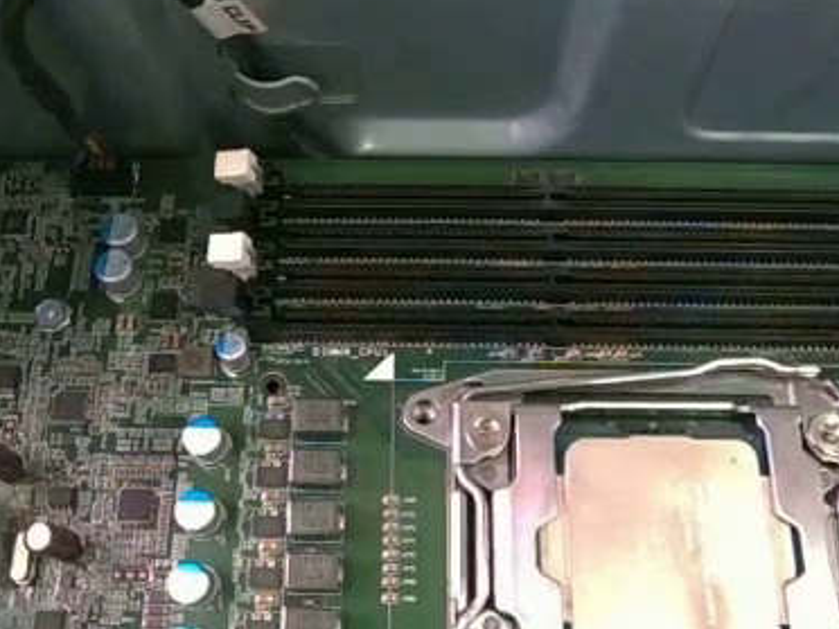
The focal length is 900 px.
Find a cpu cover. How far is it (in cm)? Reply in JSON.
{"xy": [677, 576], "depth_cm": 16.8}
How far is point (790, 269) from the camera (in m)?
0.196
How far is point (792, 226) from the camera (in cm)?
20.0
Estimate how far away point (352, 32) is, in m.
0.177
